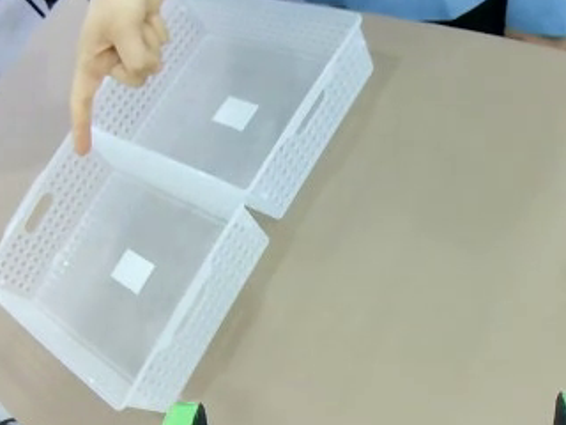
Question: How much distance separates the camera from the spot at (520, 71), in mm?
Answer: 577 millimeters.

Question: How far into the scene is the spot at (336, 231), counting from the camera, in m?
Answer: 0.59 meters.

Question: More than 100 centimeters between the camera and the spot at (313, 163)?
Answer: No.

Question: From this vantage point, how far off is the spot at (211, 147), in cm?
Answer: 71 centimeters.

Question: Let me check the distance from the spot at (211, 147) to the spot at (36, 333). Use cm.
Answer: 28 centimeters.

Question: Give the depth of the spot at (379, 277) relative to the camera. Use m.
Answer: 0.55 meters.

